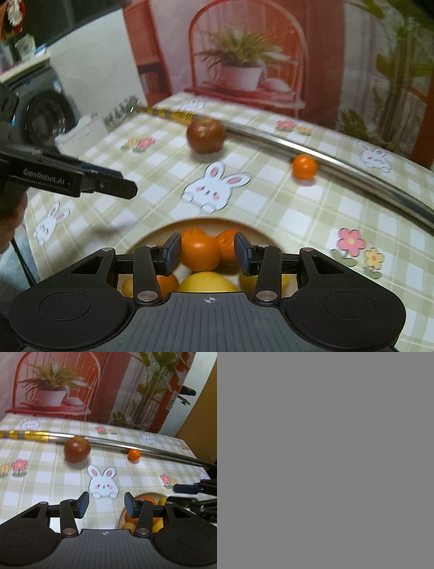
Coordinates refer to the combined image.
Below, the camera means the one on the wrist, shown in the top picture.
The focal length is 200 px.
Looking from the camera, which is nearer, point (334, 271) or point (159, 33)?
point (334, 271)

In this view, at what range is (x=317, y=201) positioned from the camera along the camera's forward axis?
28.0cm

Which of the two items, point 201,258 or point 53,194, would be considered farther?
point 53,194

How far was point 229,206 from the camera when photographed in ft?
0.996

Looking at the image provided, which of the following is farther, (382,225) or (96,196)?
(96,196)

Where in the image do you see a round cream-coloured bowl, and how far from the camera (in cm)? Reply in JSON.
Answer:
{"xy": [152, 233], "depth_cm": 22.4}

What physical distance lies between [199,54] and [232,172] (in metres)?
0.613

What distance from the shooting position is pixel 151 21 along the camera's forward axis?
0.632 metres

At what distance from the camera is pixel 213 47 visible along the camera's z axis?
0.629 m

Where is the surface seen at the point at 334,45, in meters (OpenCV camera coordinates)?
(0.377, -0.437, 0.408)

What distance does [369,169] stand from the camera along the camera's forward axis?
1.028 ft

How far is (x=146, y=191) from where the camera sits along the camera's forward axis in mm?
353

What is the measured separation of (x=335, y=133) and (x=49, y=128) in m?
1.837

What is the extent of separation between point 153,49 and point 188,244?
3.061 feet

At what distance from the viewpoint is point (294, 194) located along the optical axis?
11.67 inches

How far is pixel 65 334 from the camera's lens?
0.032 meters

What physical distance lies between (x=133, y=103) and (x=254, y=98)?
456mm

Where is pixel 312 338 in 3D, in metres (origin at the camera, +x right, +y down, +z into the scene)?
(0.026, 0.038, 0.037)
